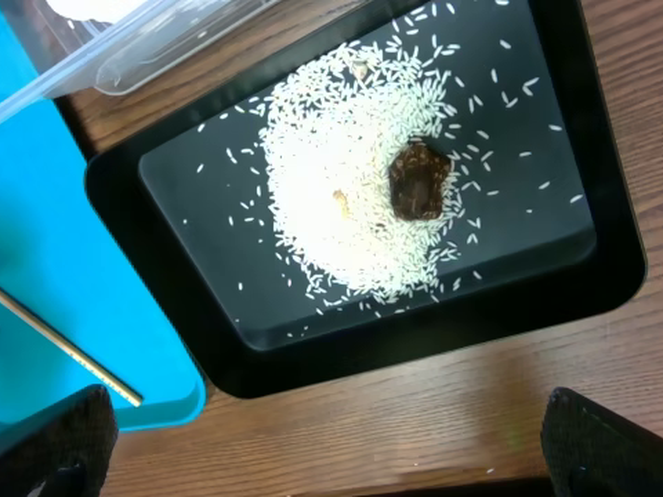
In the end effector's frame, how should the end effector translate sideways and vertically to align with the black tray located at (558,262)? right by 0.137 m and down by 0.048 m
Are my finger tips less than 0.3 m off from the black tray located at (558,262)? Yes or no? yes
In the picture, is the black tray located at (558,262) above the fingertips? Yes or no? yes
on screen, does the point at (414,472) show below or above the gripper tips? below
